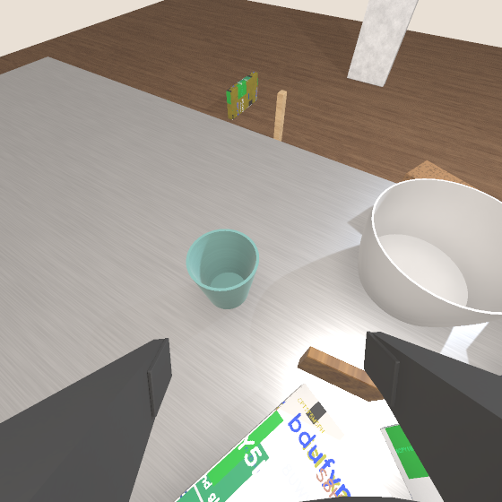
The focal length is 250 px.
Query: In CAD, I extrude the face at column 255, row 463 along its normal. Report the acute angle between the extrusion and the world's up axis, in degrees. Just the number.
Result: 0
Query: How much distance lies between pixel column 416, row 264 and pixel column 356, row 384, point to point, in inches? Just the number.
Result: 7.8
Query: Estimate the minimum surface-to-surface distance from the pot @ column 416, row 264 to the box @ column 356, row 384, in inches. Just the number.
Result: 3.1
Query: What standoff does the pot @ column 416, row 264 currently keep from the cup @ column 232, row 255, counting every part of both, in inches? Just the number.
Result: 4.7
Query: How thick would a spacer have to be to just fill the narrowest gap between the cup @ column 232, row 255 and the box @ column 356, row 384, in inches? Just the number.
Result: 3.2
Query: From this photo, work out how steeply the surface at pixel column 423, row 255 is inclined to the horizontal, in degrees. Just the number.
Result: 0
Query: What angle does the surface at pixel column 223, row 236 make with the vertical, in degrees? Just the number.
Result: 9
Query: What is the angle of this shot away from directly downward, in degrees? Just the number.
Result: 34
